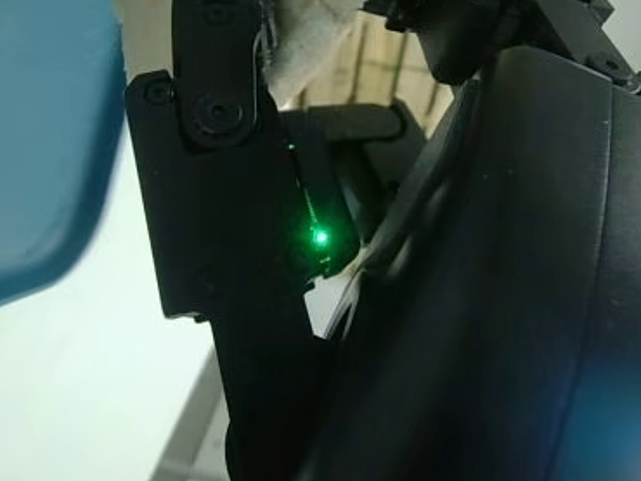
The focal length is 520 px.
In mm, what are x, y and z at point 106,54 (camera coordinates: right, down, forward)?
(-92, -80, 218)

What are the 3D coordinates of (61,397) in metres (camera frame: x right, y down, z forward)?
(-0.145, 0.087, 0.314)

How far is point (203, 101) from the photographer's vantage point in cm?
7.6

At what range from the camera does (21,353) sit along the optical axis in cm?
26.2

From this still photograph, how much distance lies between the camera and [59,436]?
33.1 centimetres

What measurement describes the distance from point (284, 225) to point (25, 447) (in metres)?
0.29

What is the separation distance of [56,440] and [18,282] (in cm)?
14.6

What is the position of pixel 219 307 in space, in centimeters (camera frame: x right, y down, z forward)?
(-1.3, 0.9, 7.2)

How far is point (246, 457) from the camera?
7.0cm

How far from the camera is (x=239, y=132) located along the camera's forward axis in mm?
76

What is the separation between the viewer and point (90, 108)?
227 millimetres

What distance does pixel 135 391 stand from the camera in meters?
0.42

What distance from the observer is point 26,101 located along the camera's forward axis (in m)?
0.19

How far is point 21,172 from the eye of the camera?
209mm
